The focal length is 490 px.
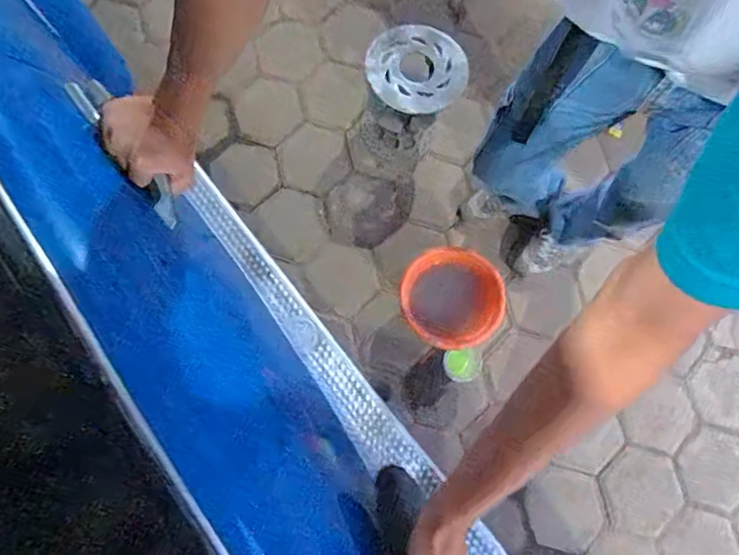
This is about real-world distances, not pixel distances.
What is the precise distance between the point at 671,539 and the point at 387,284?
940mm

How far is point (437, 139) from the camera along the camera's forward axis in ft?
4.392

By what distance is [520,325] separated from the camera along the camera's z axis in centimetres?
129.6

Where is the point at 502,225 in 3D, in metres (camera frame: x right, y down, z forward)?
(0.355, -0.138, 1.293)

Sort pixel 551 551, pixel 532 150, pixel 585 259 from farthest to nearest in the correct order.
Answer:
pixel 585 259 > pixel 551 551 > pixel 532 150

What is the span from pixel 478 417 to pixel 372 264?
0.476 metres

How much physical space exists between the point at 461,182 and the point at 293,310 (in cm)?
59.3

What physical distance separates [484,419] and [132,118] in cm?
100.9

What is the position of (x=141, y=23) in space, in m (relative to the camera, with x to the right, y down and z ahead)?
(-0.646, -0.718, 1.413)

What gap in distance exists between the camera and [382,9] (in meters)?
1.393

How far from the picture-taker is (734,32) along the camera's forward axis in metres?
0.239

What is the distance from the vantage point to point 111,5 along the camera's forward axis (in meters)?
1.377

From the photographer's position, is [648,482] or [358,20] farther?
[358,20]

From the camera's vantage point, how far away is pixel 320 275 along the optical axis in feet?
4.222

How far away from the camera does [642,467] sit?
1.199 metres

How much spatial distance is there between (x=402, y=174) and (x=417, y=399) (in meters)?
0.601

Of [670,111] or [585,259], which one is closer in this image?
[670,111]

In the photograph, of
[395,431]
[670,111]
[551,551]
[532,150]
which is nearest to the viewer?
[670,111]

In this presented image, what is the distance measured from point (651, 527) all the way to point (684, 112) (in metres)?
1.083

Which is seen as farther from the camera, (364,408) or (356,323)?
(356,323)

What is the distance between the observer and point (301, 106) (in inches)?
54.70

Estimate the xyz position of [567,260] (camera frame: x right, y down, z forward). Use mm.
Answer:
(518, -45, 1270)

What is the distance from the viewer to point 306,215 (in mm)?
1310
